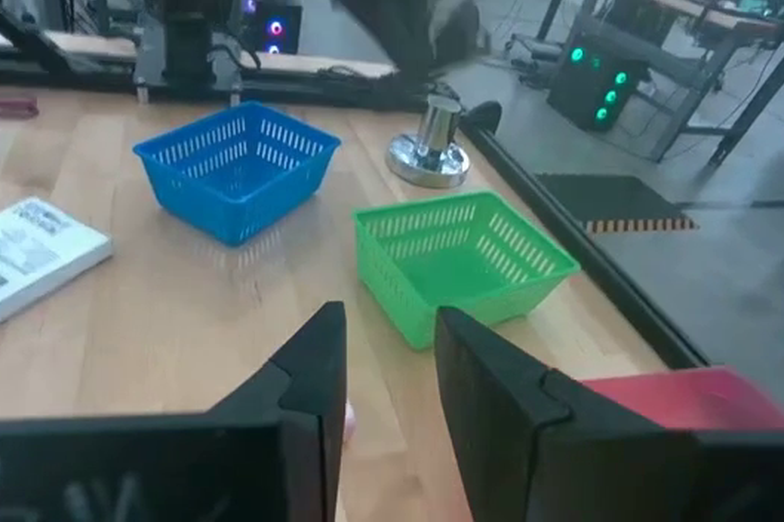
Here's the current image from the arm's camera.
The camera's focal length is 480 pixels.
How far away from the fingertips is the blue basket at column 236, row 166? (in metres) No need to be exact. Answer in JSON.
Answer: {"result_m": 0.42}
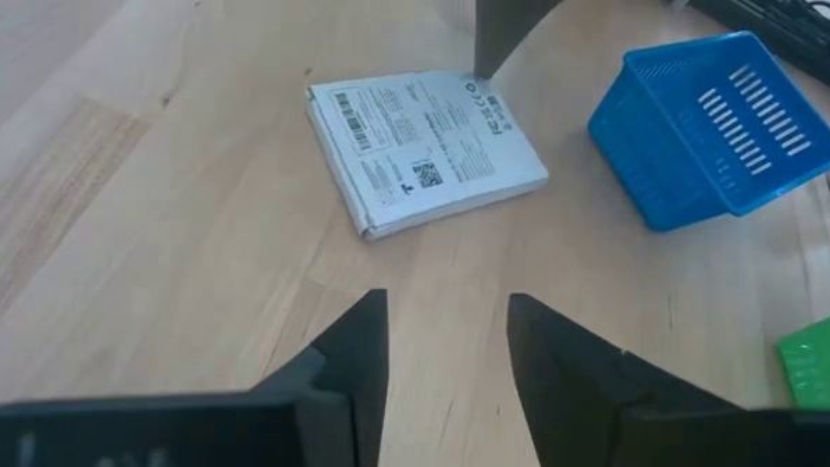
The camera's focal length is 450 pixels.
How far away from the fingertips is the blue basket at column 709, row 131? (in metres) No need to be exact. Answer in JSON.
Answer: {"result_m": 0.35}
